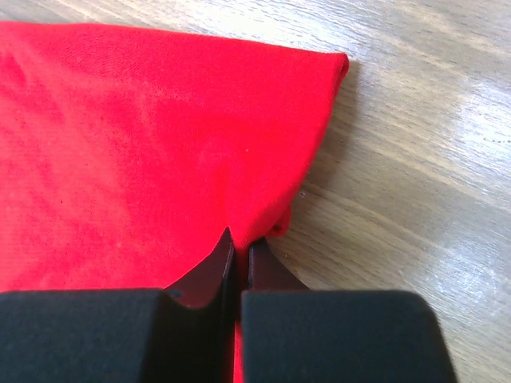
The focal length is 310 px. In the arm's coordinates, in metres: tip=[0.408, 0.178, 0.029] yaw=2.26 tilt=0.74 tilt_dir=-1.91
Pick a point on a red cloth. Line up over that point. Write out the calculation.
Red cloth: at (148, 140)
Spot straight below the gripper: (257, 225)
Gap right in the image ≈ -0.049 m
Gap up in the image ≈ 0.044 m
Image right, in the arm's axes = (cos(yaw), sin(yaw)) = (cos(2.26), sin(2.26)) = (-0.636, 0.772)
Image up, in the arm's axes = (-sin(yaw), cos(yaw)) = (-0.772, -0.636)
Move = gap right × image right + gap up × image up = -0.049 × (-0.636, 0.772) + 0.044 × (-0.772, -0.636) = (-0.003, -0.066) m
Goal = tip + move = (0.408, 0.178) + (-0.003, -0.066) = (0.405, 0.112) m
Length of the move = √((-0.003)² + (-0.066)²) = 0.066 m
Lined up to begin with (within 0.02 m)? 0.066 ≥ 0.02, so no
